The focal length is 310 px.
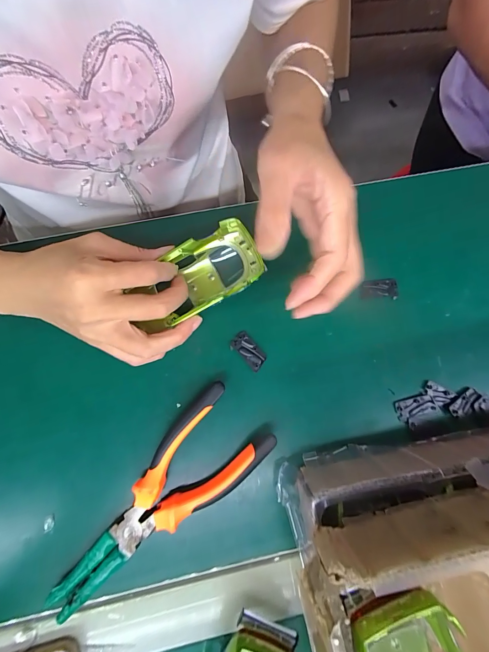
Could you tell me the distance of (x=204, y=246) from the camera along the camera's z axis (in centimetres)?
25.8

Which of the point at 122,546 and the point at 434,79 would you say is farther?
the point at 434,79

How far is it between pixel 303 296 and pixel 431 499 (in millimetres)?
152

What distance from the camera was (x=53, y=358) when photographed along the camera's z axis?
10.49 inches

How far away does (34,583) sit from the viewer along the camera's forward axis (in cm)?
23.3

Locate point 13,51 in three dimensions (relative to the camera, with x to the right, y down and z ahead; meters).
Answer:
(-0.128, -0.152, 0.171)

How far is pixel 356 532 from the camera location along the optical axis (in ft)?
0.606

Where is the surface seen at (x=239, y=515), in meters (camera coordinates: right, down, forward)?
(-0.004, 0.163, 0.265)

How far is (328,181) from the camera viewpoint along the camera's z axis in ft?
0.641

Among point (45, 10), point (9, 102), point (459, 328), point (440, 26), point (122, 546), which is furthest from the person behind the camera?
point (440, 26)

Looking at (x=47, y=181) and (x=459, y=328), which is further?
(x=459, y=328)

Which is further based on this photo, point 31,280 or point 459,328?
point 459,328

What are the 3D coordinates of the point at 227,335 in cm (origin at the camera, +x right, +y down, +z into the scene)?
(-1.5, 0.8, 27.0)

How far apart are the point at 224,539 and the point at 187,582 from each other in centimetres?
3.9

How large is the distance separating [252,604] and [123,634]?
0.316ft

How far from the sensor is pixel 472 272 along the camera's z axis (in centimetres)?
28.7

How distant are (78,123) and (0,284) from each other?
0.427 ft

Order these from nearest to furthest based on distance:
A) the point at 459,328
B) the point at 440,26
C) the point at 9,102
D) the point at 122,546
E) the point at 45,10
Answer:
the point at 45,10, the point at 9,102, the point at 122,546, the point at 459,328, the point at 440,26

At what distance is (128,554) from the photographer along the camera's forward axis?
225 millimetres

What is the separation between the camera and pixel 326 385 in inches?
10.60

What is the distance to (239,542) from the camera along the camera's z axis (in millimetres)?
253

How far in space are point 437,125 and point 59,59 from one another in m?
0.601

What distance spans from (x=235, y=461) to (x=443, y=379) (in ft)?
0.634
